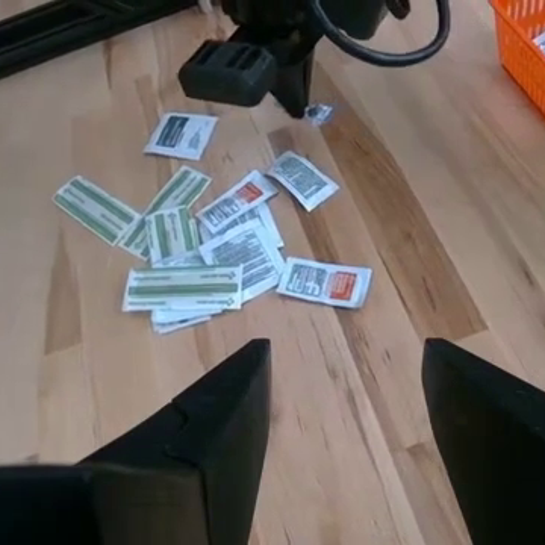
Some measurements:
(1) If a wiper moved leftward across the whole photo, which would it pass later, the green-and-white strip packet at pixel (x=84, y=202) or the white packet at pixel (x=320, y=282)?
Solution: the green-and-white strip packet
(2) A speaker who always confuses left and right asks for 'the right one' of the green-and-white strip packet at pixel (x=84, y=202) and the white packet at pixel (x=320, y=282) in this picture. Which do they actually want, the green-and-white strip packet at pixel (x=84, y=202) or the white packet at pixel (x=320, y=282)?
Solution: the green-and-white strip packet
